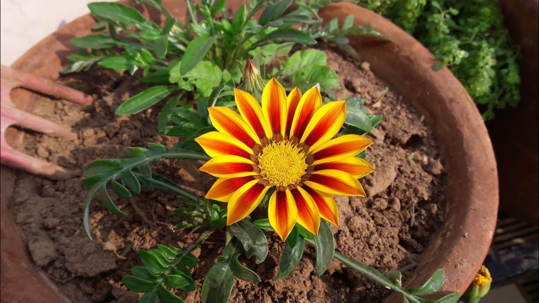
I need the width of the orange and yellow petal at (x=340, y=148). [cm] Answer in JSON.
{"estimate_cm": 1.1}
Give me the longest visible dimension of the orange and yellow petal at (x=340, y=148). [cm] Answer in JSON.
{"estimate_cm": 2.9}
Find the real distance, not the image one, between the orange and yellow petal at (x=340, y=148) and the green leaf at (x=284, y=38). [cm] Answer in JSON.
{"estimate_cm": 10.8}
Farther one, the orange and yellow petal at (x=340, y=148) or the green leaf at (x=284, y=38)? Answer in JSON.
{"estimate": "green leaf"}
